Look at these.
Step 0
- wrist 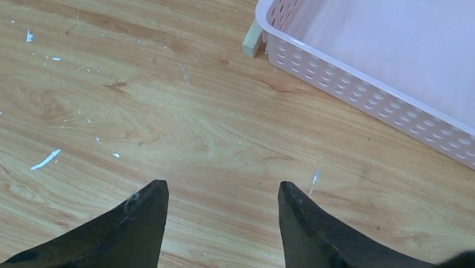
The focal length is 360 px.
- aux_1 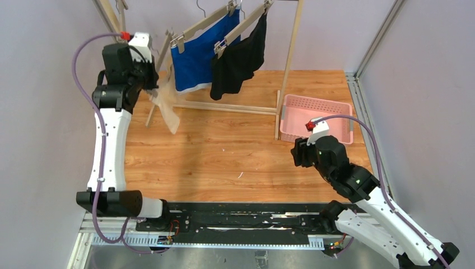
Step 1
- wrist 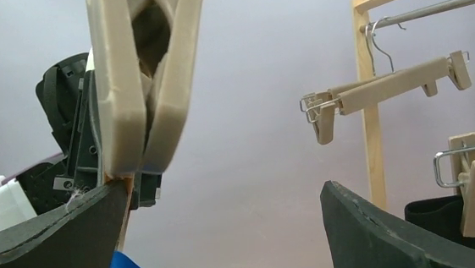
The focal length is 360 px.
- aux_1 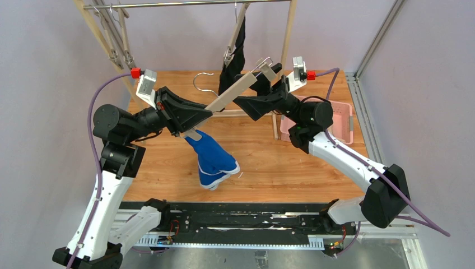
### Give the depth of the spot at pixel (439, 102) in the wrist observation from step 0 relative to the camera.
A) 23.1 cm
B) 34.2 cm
B

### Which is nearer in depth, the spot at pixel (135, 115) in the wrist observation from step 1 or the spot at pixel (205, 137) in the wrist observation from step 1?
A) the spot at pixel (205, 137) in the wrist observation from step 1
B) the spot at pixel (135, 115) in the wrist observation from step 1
B

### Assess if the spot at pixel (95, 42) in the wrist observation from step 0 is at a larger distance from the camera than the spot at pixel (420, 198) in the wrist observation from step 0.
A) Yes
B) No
A

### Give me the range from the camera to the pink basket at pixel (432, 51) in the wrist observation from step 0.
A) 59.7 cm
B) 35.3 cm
B

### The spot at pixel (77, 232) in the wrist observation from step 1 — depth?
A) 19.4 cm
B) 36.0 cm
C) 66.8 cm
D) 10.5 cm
D

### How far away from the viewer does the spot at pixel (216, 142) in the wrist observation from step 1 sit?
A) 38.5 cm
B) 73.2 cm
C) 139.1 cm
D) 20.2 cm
B

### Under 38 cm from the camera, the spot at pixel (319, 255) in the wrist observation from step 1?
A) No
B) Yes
A

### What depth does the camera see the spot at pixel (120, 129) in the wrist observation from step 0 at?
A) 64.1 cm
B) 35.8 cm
B

